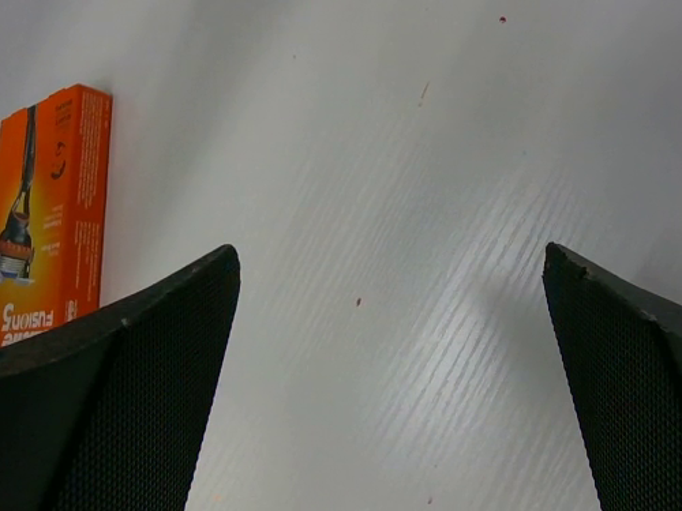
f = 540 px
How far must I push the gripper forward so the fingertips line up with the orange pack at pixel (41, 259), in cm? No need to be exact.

10 cm

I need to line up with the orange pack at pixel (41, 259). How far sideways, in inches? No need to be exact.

Left: 9 in

